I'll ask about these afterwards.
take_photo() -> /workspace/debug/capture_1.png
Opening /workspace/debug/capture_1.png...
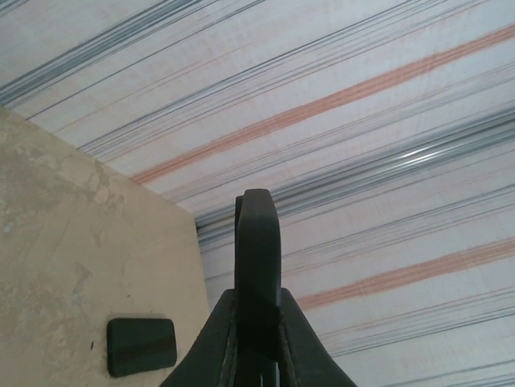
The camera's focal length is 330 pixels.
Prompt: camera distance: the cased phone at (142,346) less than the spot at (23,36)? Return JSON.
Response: {"value": false}

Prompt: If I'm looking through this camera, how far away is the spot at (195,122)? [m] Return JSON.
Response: {"value_m": 0.517}

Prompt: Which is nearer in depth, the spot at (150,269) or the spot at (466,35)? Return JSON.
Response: {"value": "spot at (466,35)"}

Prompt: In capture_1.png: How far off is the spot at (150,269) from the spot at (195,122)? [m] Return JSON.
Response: {"value_m": 0.272}

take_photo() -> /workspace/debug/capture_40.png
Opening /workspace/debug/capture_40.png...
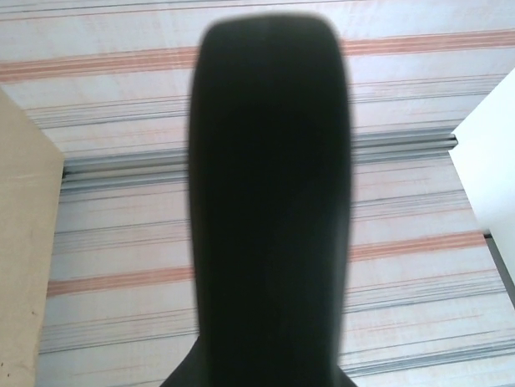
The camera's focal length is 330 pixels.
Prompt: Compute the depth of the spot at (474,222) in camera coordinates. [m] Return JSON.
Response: {"value_m": 0.773}

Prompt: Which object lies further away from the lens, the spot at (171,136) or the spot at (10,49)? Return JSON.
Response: {"value": "spot at (171,136)"}

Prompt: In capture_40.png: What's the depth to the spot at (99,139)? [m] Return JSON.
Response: {"value_m": 0.673}

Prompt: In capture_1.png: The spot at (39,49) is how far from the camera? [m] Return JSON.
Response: {"value_m": 0.343}

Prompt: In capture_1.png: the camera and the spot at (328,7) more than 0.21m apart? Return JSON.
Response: {"value": true}

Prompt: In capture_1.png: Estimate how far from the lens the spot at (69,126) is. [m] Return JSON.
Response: {"value_m": 0.453}

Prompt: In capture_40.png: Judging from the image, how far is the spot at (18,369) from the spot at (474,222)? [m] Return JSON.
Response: {"value_m": 0.949}

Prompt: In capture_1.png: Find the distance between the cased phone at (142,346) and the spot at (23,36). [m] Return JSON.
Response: {"value_m": 0.422}

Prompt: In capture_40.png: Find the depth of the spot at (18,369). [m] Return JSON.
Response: {"value_m": 0.494}

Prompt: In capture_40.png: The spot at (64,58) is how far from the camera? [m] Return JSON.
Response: {"value_m": 0.482}

